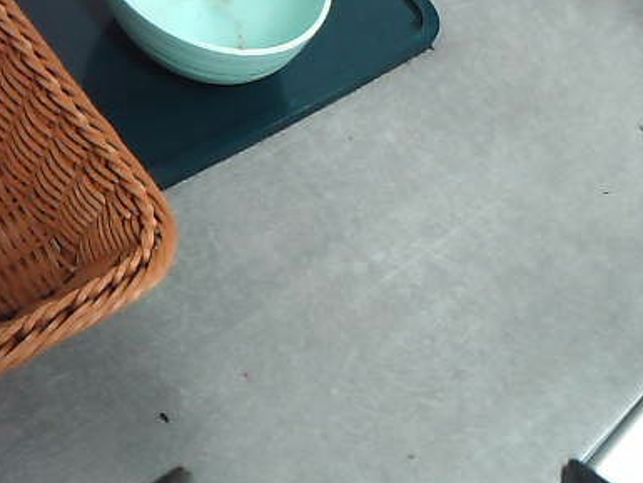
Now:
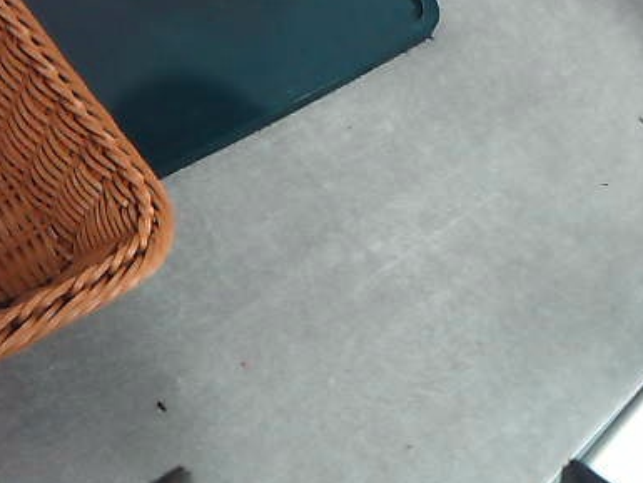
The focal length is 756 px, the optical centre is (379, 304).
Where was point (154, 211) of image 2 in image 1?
[157, 222]
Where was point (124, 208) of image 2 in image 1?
[127, 219]
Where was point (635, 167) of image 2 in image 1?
[635, 176]
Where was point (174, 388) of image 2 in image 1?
[177, 399]
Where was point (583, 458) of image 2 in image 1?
[586, 462]
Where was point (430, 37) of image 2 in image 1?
[430, 47]
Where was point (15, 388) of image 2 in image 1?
[19, 400]
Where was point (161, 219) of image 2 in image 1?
[163, 231]
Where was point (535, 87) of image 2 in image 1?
[535, 96]
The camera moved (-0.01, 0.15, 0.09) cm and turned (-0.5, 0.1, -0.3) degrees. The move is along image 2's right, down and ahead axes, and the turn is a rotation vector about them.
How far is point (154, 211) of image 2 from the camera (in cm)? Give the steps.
In image 1: (157, 222)
Lens distortion: small
Without the rotation = (157, 222) rotated by (0.5, -0.1, 0.3) degrees = (156, 214)
Shift in y = 214 - 211 = 3 px, too small to triangulate
Depth by eye ≈ 31.2 cm
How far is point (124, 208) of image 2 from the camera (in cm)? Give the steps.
In image 1: (127, 219)
Lens distortion: small
Without the rotation = (127, 219) rotated by (0.5, -0.1, 0.3) degrees = (126, 211)
Shift in y = 211 - 208 = 3 px, too small to triangulate
Depth by eye ≈ 31.6 cm
